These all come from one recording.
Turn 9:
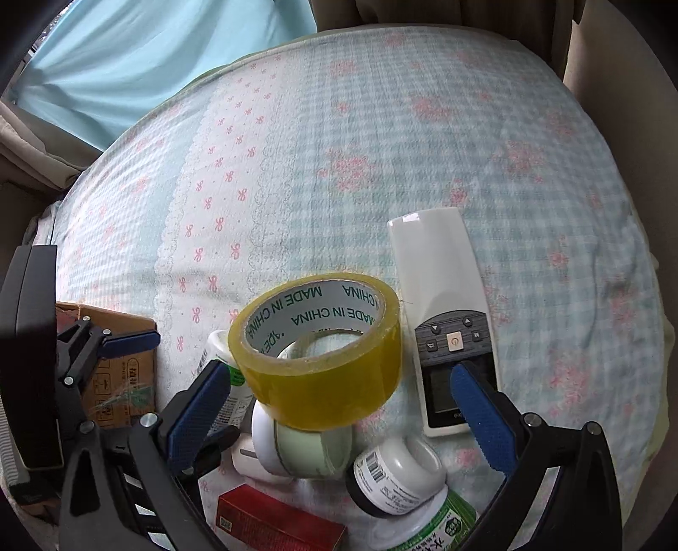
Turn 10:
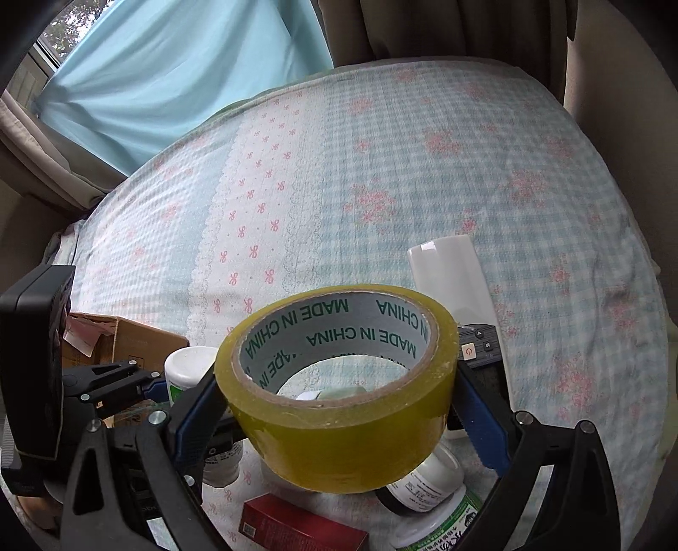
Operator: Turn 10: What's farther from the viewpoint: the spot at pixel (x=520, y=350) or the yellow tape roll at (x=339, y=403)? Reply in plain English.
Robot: It's the spot at pixel (x=520, y=350).
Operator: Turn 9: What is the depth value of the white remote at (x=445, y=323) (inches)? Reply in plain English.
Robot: 6.5in, roughly.
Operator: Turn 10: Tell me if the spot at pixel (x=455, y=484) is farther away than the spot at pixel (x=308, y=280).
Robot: no
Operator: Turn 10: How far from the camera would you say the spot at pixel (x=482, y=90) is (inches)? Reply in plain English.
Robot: The spot at pixel (x=482, y=90) sits about 10.9in away.
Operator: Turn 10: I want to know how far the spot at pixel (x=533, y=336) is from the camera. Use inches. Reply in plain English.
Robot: Somewhere near 6.8in.
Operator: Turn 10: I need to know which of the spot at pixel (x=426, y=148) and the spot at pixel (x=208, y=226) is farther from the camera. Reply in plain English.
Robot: That would be the spot at pixel (x=208, y=226).
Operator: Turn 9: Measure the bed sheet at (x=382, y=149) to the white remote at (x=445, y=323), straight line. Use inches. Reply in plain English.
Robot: Looks like 6.8in.
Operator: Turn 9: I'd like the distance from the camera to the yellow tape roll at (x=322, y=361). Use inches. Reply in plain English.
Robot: It's 4.2in away.
